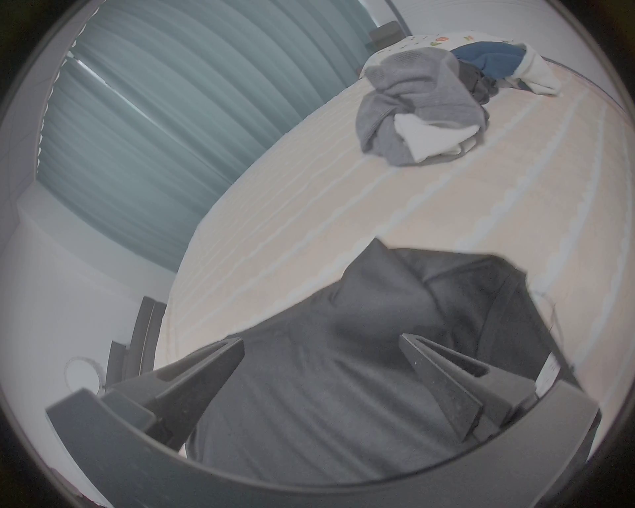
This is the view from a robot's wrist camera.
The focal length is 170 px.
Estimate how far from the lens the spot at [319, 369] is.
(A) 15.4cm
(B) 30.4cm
(A)
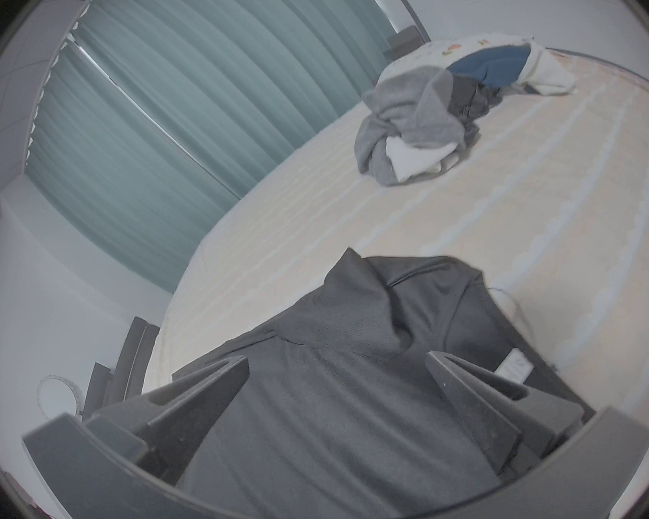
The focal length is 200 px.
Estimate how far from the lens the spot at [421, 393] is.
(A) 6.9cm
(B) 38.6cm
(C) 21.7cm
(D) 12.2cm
(D)
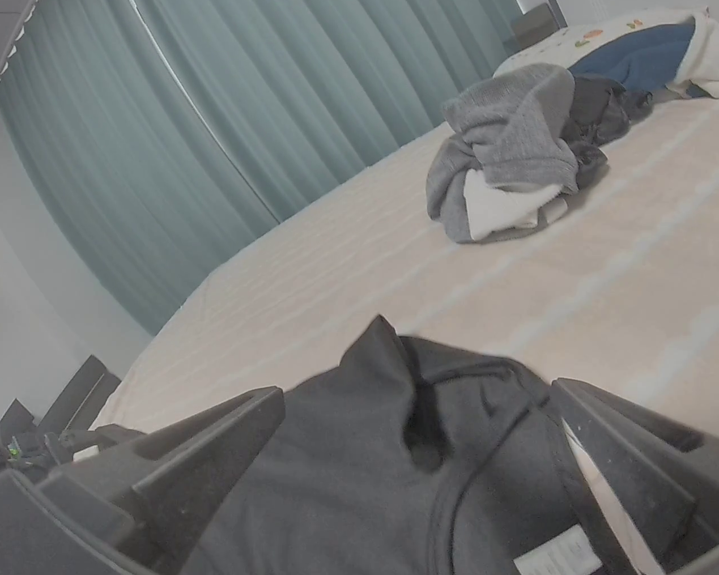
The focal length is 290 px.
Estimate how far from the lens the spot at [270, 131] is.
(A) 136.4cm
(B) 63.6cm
(A)
